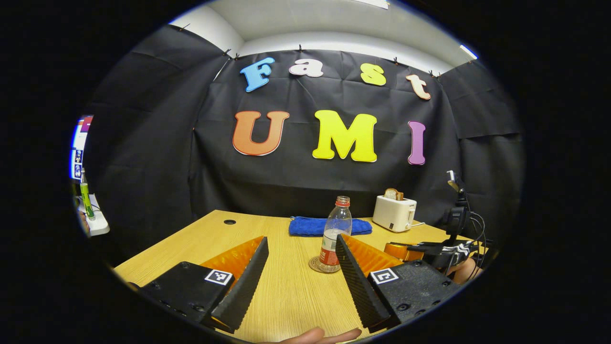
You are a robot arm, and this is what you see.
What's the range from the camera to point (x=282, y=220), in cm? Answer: From where the picture was taken, point (x=282, y=220) is about 64.3 cm away.
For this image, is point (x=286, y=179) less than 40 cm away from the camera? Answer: Nope.
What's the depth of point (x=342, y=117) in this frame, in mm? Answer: Looking through the camera, point (x=342, y=117) is about 735 mm away.
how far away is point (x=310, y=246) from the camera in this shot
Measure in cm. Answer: In camera coordinates, point (x=310, y=246) has a depth of 42.7 cm.
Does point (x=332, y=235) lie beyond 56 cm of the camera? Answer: Nope.
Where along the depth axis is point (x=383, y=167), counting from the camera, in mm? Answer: Looking through the camera, point (x=383, y=167) is about 709 mm away.
